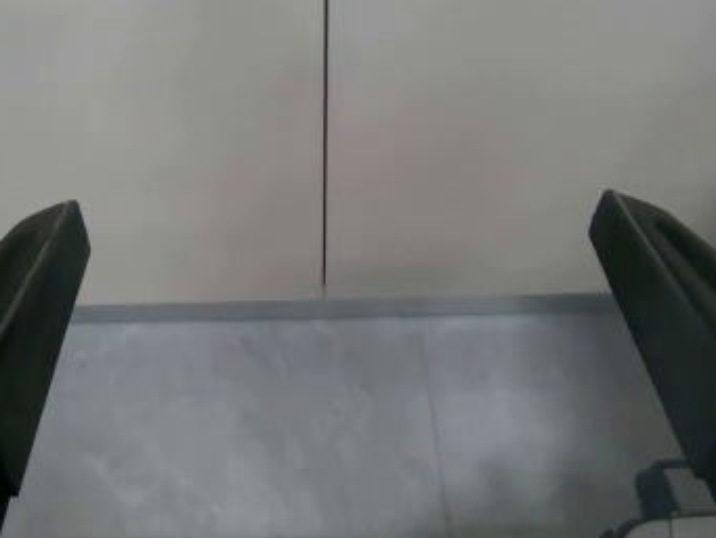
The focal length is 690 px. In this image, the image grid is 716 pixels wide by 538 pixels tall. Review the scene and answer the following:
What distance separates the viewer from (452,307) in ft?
3.159

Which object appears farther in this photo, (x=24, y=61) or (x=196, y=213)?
(x=196, y=213)

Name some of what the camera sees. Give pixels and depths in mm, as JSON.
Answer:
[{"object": "white cupboard doors", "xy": [316, 53], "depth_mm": 549}]

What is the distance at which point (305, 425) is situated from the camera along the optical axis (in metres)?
0.865

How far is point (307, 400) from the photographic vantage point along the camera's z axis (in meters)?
0.889

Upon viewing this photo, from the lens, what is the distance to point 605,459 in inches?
33.54

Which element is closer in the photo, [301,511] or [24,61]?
[24,61]

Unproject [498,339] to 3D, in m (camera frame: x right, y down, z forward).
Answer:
(0.187, 0.094, 0.952)

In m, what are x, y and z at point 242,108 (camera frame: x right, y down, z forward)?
(-0.101, -0.140, 0.586)

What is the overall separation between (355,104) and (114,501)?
54.0 cm

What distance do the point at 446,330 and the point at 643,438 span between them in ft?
0.888

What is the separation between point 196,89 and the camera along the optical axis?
565mm

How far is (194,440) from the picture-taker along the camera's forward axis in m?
0.845

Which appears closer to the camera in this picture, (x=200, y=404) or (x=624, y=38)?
(x=624, y=38)

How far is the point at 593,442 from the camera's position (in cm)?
86.4

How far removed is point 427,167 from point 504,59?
130 millimetres

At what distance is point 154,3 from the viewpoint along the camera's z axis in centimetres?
49.9

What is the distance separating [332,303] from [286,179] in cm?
31.9
